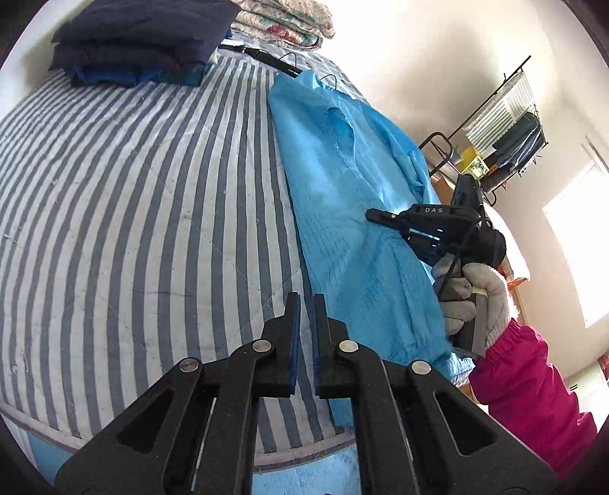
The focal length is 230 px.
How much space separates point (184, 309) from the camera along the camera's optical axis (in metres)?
0.174

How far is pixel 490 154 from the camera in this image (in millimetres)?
2108

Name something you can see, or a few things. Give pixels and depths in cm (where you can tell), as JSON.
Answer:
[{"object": "large light-blue pinstriped garment", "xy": [342, 190]}, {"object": "clothes rack", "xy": [506, 126]}, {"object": "striped bed", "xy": [133, 190], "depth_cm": 19.9}, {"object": "floral quilt", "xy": [289, 19]}, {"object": "black hanger", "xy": [274, 63]}]

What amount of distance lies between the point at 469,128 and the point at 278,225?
2.597 meters

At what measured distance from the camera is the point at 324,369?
0.246ft

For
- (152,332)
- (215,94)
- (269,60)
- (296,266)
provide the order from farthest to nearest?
(269,60) > (215,94) > (296,266) > (152,332)

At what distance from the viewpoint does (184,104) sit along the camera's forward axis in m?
0.285

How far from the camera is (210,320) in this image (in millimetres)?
180

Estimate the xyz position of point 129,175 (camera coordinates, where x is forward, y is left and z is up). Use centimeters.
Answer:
(20.3, 19.4, 7.6)

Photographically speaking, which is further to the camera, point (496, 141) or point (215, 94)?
point (496, 141)

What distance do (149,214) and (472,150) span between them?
3.009m

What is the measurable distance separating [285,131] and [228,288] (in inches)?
10.16

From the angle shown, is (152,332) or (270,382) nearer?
(270,382)

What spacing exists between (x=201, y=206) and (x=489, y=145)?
3.071m

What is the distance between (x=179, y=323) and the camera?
0.544 ft

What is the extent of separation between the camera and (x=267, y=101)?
40.1cm

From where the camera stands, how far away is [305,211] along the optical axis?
0.278 meters

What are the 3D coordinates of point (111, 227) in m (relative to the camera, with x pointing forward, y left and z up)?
(0.171, 0.185, 0.016)
